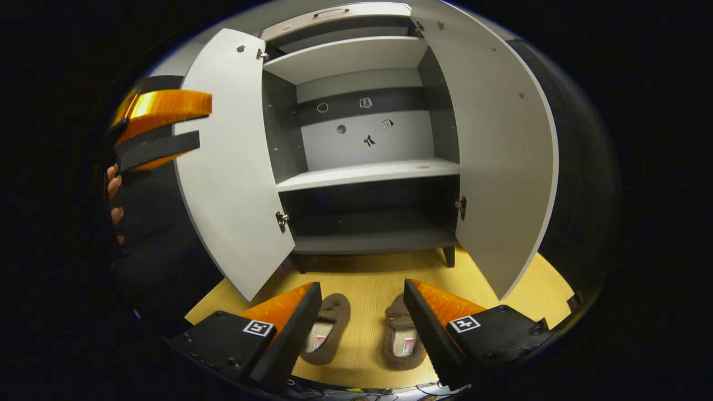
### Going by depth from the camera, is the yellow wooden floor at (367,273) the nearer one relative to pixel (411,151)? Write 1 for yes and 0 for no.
1

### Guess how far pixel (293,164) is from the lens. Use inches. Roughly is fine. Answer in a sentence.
In camera coordinates, pixel (293,164) has a depth of 22 inches.

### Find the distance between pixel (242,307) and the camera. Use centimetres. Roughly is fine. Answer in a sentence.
In camera coordinates, pixel (242,307) has a depth of 42 centimetres.

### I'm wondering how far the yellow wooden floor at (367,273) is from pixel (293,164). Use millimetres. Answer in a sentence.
The actual distance between pixel (293,164) and the yellow wooden floor at (367,273) is close to 468 millimetres.

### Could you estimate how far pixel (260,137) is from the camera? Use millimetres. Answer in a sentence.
From where the picture was taken, pixel (260,137) is about 367 millimetres away.

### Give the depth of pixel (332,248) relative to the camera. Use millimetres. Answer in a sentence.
Measured from the camera, pixel (332,248) is 435 millimetres away.

